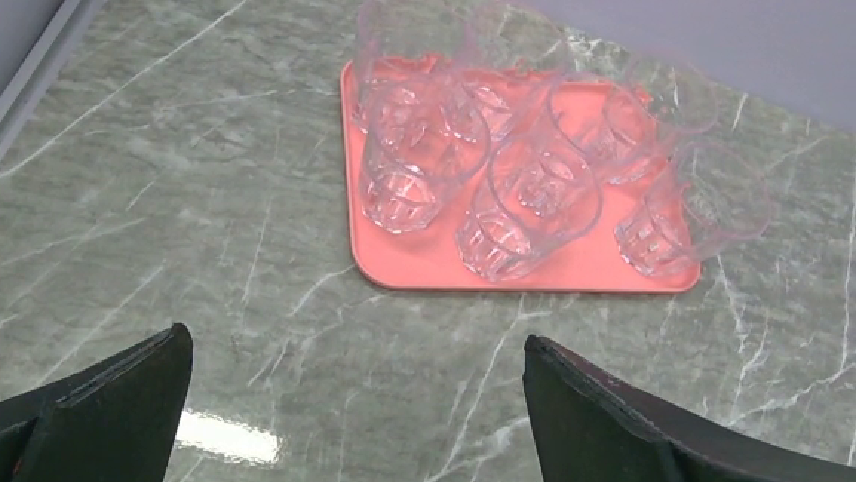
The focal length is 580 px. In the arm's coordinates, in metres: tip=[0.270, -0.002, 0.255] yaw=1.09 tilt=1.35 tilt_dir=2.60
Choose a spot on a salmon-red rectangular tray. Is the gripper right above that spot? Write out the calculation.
Salmon-red rectangular tray: at (408, 261)
Spot straight below the gripper: (273, 472)
Gap right in the image ≈ 0.087 m
Gap up in the image ≈ 0.157 m
Image right, in the arm's axes = (cos(yaw), sin(yaw)) = (cos(1.09), sin(1.09)) = (0.462, 0.887)
Image up, in the arm's axes = (-sin(yaw), cos(yaw)) = (-0.887, 0.462)
Move = gap right × image right + gap up × image up = 0.087 × (0.462, 0.887) + 0.157 × (-0.887, 0.462) = (-0.099, 0.150) m
Goal = tip + move = (0.270, -0.002) + (-0.099, 0.150) = (0.171, 0.148) m
Distance to move = √((-0.099)² + 0.150²) = 0.180 m
Lined up (within 0.02 m)? 0.180 ≥ 0.02, so no
